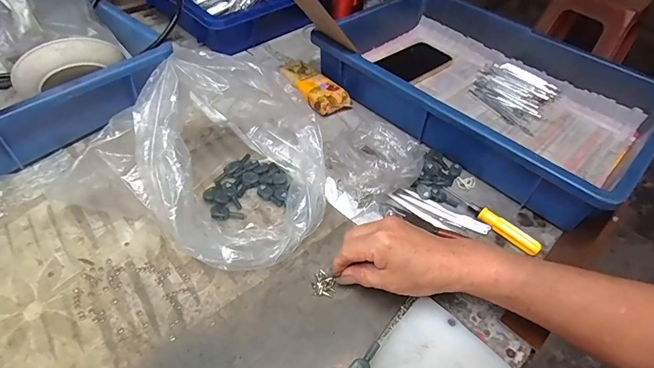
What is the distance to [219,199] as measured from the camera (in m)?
0.41

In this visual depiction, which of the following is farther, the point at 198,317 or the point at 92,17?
the point at 92,17

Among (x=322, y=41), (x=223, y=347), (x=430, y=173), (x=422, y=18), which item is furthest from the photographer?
(x=422, y=18)

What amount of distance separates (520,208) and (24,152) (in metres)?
0.56

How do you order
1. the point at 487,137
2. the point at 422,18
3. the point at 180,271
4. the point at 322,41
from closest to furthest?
the point at 180,271 < the point at 487,137 < the point at 322,41 < the point at 422,18

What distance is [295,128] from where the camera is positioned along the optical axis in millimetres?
429

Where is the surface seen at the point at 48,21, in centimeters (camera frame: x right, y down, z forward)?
(-33.0, -19.3, 45.7)

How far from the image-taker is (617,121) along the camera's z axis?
55.6 centimetres

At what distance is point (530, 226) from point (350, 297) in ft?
0.74

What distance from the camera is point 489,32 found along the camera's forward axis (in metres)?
0.63

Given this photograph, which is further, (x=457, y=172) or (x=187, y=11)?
(x=187, y=11)

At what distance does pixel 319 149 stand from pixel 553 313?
0.846 feet

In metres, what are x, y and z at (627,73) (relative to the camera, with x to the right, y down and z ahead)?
(0.407, -0.150, 0.522)

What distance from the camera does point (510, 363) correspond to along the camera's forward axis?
330 millimetres

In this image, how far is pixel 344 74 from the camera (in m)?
0.54

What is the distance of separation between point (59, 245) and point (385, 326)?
323mm

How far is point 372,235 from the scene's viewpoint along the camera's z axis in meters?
0.32

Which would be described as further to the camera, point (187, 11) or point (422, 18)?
point (422, 18)

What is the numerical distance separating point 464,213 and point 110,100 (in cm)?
44.0

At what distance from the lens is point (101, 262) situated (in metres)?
0.37

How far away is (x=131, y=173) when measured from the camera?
375mm

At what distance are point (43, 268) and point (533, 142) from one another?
22.91 inches

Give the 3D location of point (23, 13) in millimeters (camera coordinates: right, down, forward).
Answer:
(-334, -187, 424)
